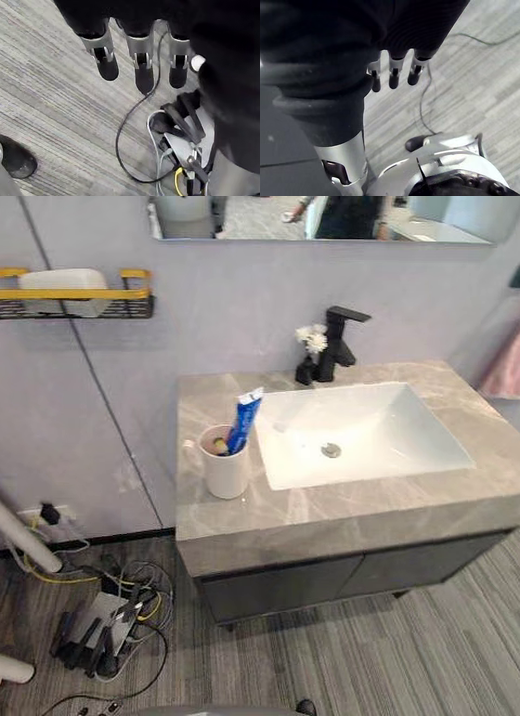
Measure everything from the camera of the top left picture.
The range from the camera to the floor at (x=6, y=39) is six hundred seven millimetres.
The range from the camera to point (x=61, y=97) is six hundred twenty-one millimetres.
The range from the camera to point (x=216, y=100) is fifty-seven millimetres.
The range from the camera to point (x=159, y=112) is six hundred seventy-six millimetres.
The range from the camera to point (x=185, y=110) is six hundred ninety-one millimetres.
